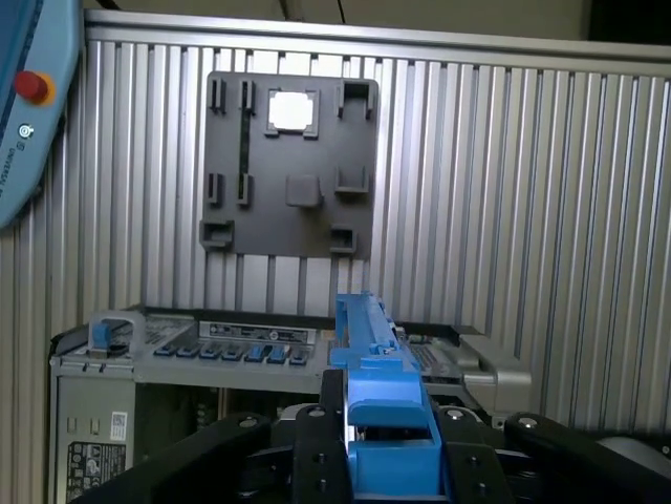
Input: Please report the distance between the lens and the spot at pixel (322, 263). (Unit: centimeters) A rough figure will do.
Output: Roughly 51 cm.
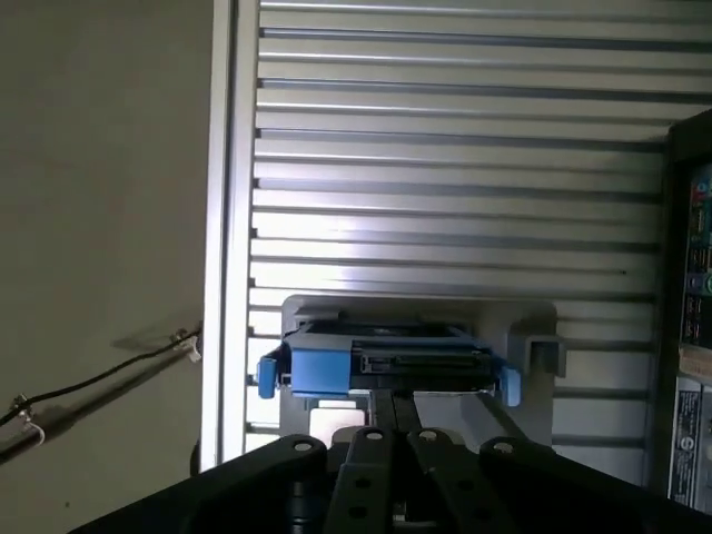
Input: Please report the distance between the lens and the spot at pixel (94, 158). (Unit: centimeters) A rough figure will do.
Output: Roughly 119 cm.
